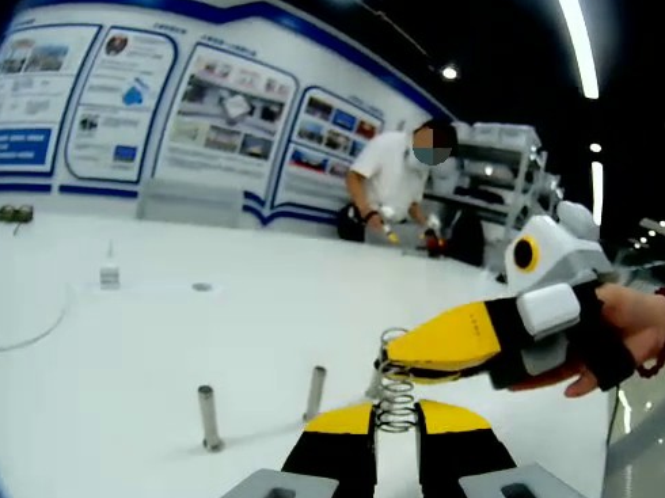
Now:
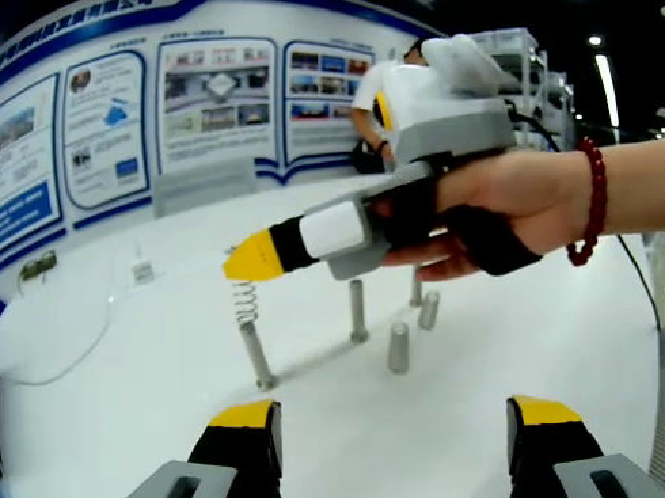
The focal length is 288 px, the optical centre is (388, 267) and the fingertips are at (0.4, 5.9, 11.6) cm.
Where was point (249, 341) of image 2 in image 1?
[204, 403]
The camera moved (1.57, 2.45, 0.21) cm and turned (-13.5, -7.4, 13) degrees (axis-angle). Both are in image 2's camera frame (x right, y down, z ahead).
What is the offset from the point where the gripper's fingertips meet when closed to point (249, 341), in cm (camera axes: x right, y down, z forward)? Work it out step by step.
Same point in image 1: (204, 403)
Lens distortion: too large to triangulate
Estimated depth ~ 17.4 cm
Right of the camera ~ -9.4 cm
Down from the camera ~ 5.0 cm
Offset = (right, down, depth) - fingertips = (-9.4, 5.0, 17.4) - (0.4, 5.9, 11.6) = (-9.8, -0.9, 5.8) cm
Is that point where the fingertips would close? no
